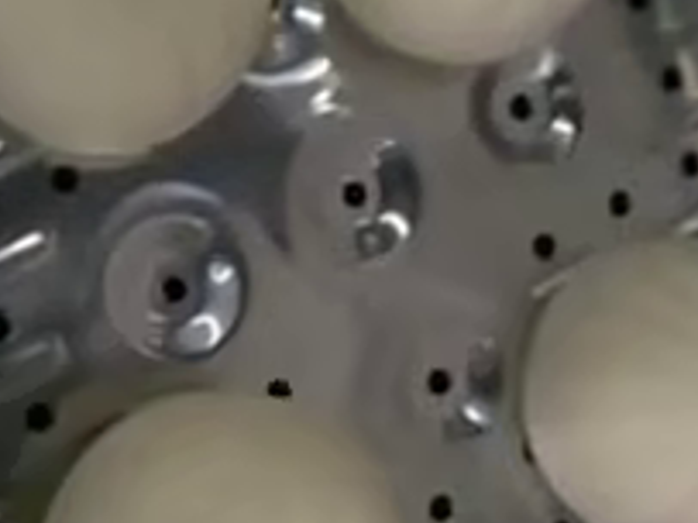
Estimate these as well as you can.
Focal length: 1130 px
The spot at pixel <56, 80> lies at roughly 23.0 cm from the camera.
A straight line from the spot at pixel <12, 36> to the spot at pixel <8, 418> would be 8.5 cm long.
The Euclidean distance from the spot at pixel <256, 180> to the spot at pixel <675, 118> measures 12.0 cm.
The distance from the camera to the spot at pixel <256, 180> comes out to 27.5 cm.
